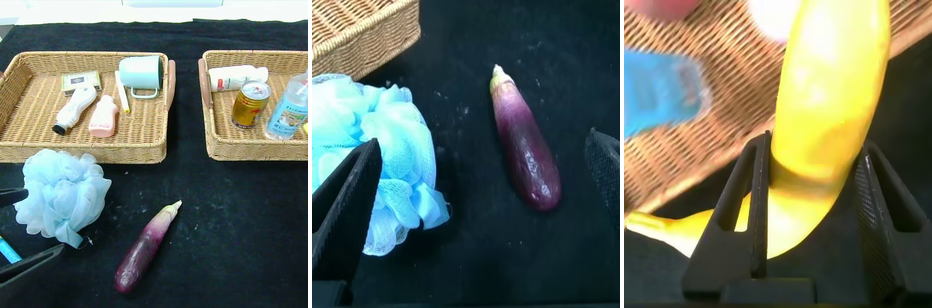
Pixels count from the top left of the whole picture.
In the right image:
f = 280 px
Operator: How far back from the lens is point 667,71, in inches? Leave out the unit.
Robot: 7.8
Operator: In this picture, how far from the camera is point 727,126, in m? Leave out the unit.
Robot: 0.264
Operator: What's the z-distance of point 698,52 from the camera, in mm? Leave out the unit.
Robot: 251
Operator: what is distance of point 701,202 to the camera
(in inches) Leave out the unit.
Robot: 11.7
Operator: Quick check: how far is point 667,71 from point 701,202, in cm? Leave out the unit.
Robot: 14.8
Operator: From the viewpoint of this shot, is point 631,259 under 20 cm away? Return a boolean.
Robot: false
